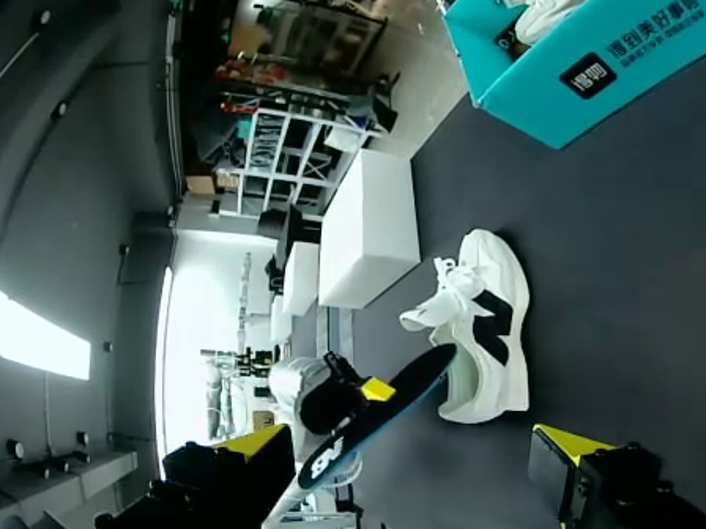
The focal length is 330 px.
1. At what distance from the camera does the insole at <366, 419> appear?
Around 0.35 m.
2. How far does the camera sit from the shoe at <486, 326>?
Around 0.40 m.
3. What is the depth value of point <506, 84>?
Around 0.30 m.
